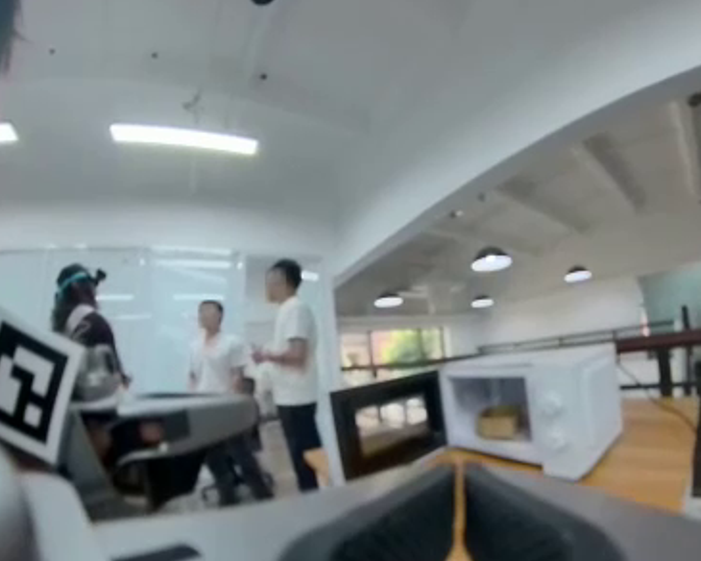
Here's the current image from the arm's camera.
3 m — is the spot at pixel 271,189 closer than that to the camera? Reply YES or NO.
NO

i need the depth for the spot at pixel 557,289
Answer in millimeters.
roughly 5051 mm

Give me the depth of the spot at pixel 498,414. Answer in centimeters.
roughly 69.0 cm

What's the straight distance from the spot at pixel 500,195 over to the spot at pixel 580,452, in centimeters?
roughly 441.1 cm

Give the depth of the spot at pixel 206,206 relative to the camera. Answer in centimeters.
roughly 354.0 cm

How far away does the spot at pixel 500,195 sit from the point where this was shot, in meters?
roughly 3.998 m

